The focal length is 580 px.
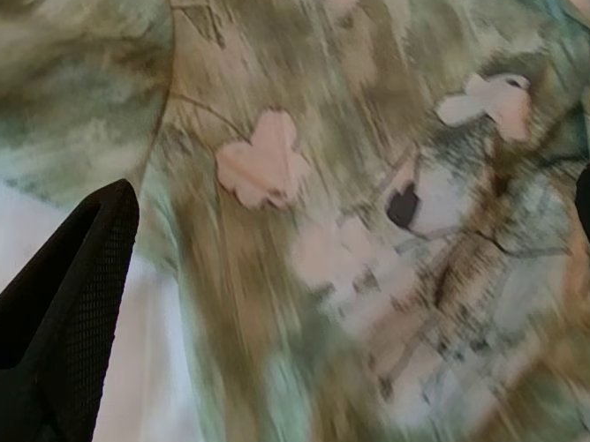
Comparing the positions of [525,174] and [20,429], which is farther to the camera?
[525,174]

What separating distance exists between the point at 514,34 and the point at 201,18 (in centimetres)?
16.2

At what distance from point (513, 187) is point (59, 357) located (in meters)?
0.24

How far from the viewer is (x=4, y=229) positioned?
0.23 m

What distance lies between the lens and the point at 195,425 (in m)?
0.23

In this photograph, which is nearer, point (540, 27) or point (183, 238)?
point (183, 238)

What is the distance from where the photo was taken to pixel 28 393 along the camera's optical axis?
0.08 metres

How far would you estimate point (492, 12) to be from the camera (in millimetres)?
299

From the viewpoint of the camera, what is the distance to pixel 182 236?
0.711ft

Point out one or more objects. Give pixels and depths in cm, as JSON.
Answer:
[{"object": "green-and-white floral shirt fabric", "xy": [377, 262], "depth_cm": 24.9}]

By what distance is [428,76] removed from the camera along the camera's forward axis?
29.2 centimetres

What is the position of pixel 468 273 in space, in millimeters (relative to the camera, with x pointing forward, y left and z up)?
(263, -79, -24)

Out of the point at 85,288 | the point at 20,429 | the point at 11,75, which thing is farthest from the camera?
the point at 11,75

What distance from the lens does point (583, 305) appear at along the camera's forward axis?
0.852 feet

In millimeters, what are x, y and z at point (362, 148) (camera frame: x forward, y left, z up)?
(266, -31, 34)

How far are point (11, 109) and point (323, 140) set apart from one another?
12.8 cm

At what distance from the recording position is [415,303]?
0.790ft

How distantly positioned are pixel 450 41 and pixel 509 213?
94 millimetres
